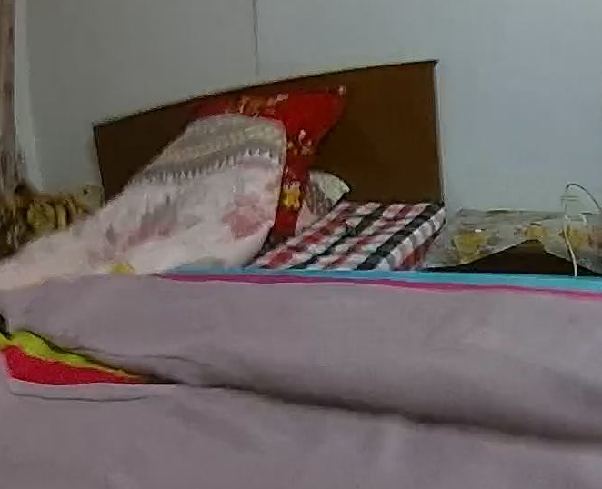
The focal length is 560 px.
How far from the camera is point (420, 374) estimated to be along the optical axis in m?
0.340

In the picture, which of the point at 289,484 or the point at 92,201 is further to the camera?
the point at 92,201

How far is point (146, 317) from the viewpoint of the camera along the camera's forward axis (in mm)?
592

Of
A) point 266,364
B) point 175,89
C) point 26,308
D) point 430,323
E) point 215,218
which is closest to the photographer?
point 266,364

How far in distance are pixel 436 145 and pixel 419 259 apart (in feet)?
1.507

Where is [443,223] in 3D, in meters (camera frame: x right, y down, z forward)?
(0.435, -0.069, 1.702)

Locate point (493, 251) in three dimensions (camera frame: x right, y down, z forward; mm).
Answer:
(460, 11, 1299)

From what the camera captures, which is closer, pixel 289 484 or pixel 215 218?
pixel 289 484

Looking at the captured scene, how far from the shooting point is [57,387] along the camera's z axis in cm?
46.8

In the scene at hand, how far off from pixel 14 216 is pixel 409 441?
222.9 centimetres

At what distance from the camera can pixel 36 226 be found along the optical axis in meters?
2.088

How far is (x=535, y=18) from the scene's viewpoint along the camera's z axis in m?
1.495

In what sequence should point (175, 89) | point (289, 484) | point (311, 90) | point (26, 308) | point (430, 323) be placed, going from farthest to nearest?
point (175, 89)
point (311, 90)
point (26, 308)
point (430, 323)
point (289, 484)

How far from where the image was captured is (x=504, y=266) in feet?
4.271

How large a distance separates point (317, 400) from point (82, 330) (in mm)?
337

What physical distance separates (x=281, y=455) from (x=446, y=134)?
1541 millimetres

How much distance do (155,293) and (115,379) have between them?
18.5cm

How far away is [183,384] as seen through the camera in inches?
16.95

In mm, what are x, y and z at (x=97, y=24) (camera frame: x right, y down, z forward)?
(-945, -976, 2249)

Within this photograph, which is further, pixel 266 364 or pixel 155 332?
pixel 155 332

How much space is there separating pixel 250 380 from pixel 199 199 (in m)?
1.182

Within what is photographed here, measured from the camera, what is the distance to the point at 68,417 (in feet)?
1.363

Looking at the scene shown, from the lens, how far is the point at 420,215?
1.627 metres
